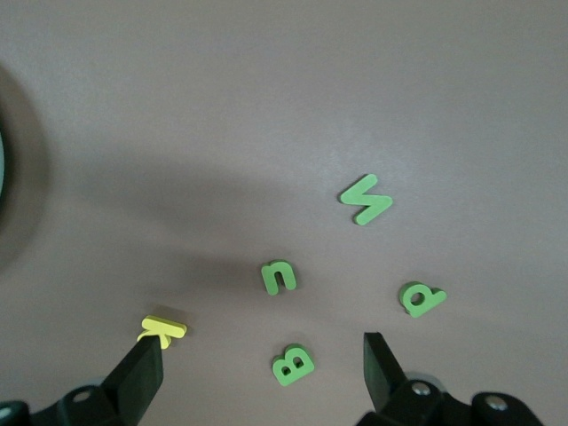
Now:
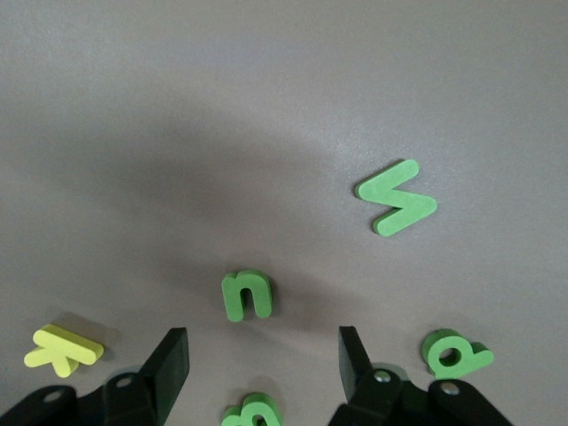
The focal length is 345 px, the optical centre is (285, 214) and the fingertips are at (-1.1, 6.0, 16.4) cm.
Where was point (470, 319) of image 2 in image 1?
[427, 272]
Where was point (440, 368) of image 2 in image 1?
[413, 308]
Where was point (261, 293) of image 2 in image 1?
[288, 274]
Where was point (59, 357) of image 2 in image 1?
[160, 335]
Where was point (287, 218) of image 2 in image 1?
[297, 222]
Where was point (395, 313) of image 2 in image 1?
[377, 275]
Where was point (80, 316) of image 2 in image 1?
[167, 306]
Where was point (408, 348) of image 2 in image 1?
[390, 298]
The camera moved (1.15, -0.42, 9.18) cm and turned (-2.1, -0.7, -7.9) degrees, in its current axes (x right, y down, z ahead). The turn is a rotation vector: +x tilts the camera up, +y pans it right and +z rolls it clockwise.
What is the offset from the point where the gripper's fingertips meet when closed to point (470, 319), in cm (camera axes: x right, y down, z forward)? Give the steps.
In image 1: (427, 272)
Lens distortion: small
With the camera's turn undone = (427, 272) rotated by (2.1, 0.7, 7.9) degrees = (423, 279)
Parallax in x = 423 − 470 = -47 px
Pixels from centre = 423 − 285 = 138 px
Depth = (focal length × move right − pixels from centre × move ahead) ÷ parallax = (345 × 1.15 − 138 × 9.18) ÷ (-47) = (396.75 − 1266.84) ÷ (-47) = -870.09 ÷ (-47) = 18.5 cm
Right of the camera ≈ 10.0 cm
Down from the camera ≈ 5.8 cm
From the fingertips = (right, down, depth) − fingertips = (10.0, 5.8, 18.5) − (-1.1, 6.0, 16.4) = (11.1, -0.2, 2.1) cm
If I closed now, would that point be between the fingertips? no
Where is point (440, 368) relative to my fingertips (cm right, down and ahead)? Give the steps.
In image 1: (413, 308)
Lens distortion: small
With the camera's turn undone = (413, 308) rotated by (2.1, 0.7, 7.9) degrees = (403, 312)
Parallax in y = 312 − 368 = -56 px
Pixels from centre = 312 − 214 = 98 px
Depth = (focal length × move down − pixels from centre × move ahead) ÷ parallax = (345 × (-0.42) − 98 × 9.18) ÷ (-56) = (-144.9 − 899.64) ÷ (-56) = -1044.54 ÷ (-56) = 18.7 cm
Right of the camera ≈ 8.5 cm
Down from the camera ≈ 8.4 cm
From the fingertips = (right, down, depth) − fingertips = (8.5, 8.4, 18.7) − (-1.1, 6.0, 16.4) = (9.6, 2.4, 2.3) cm
If I closed now, would that point be between the fingertips? no
